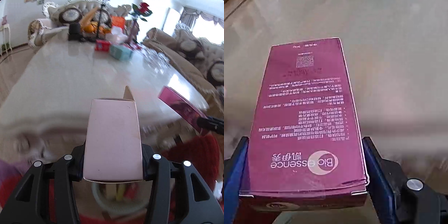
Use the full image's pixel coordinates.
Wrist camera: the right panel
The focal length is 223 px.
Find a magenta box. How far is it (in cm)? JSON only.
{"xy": [307, 116], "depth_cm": 11.3}
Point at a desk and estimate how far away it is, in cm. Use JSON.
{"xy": [430, 50], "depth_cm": 20.3}
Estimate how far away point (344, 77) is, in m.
0.129
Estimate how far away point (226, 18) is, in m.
2.698
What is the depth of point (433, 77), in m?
0.180
